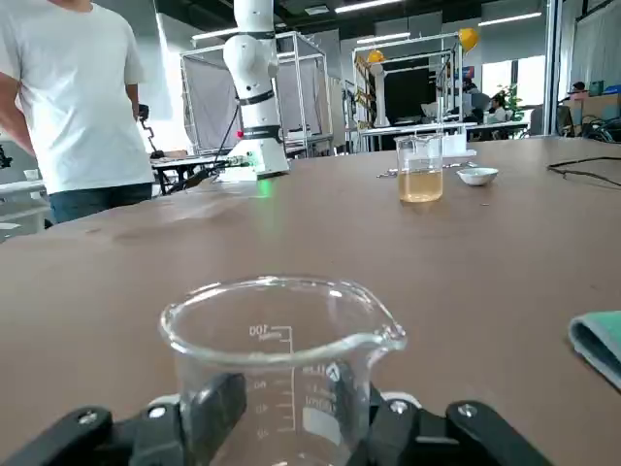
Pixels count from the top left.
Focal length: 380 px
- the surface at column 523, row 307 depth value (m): 0.246
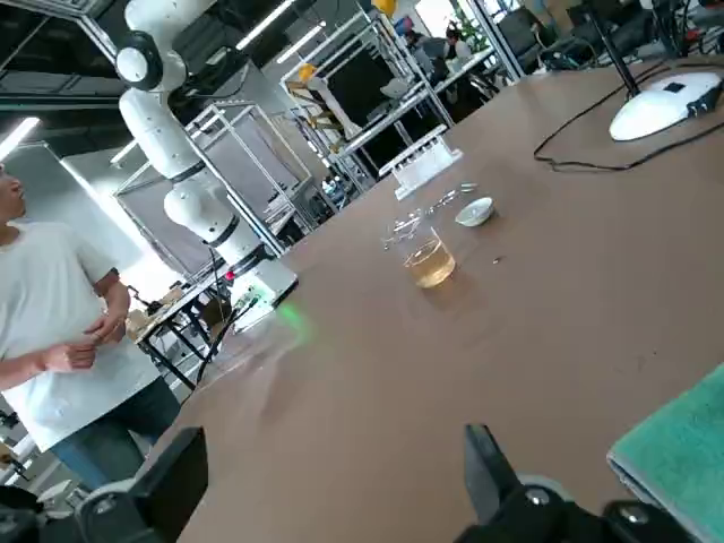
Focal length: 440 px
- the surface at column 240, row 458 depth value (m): 0.603
